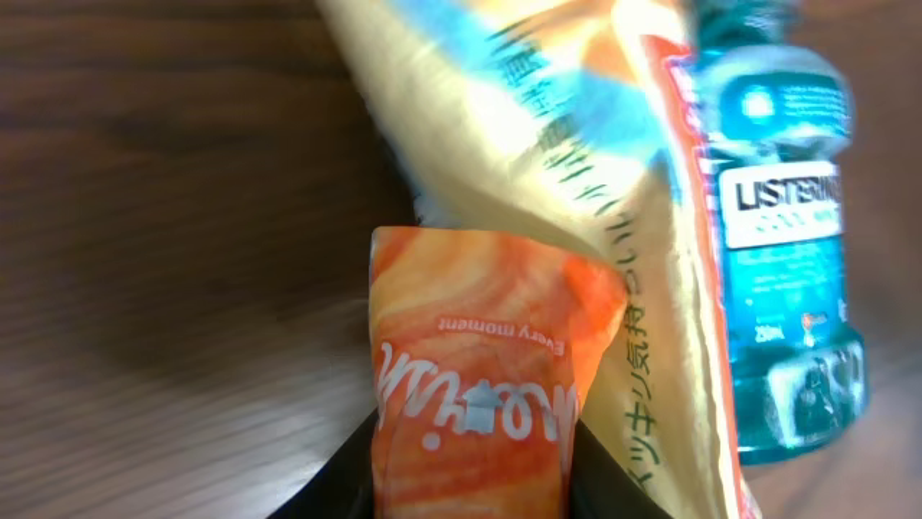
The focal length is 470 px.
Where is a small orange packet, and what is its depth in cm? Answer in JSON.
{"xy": [497, 309], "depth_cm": 7.7}
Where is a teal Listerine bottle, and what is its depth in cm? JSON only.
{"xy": [772, 92], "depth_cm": 14.0}
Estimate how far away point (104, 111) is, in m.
0.116
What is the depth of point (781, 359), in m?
0.142
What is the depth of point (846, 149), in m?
0.208
